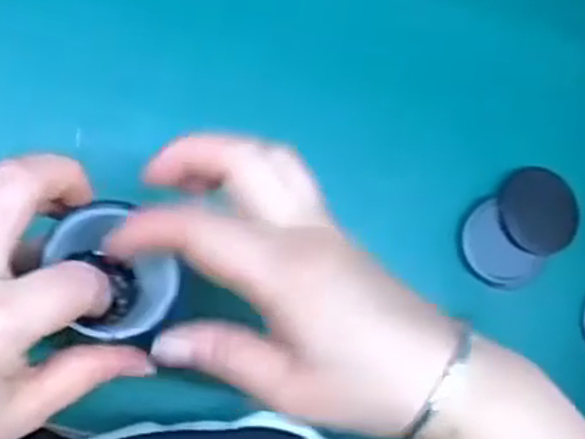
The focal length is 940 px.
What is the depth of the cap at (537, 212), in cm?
53.8
